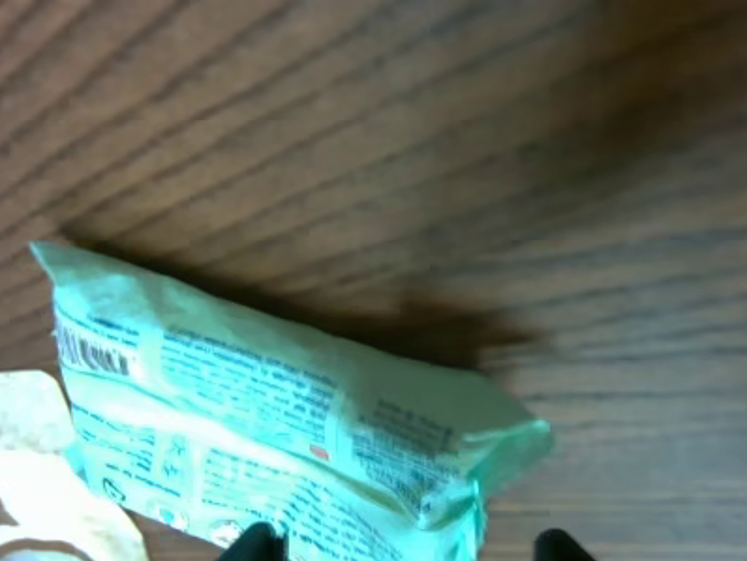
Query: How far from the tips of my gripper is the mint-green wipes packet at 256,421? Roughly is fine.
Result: Around 2 inches.
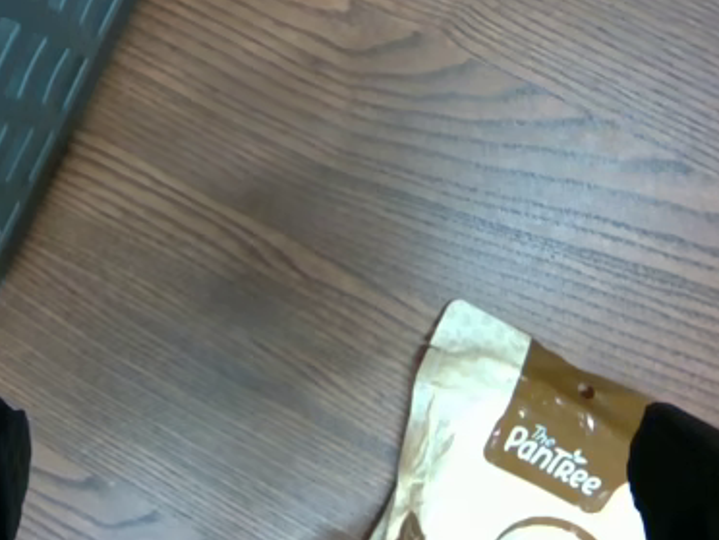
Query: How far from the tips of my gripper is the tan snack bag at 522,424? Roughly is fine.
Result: Around 9 inches.
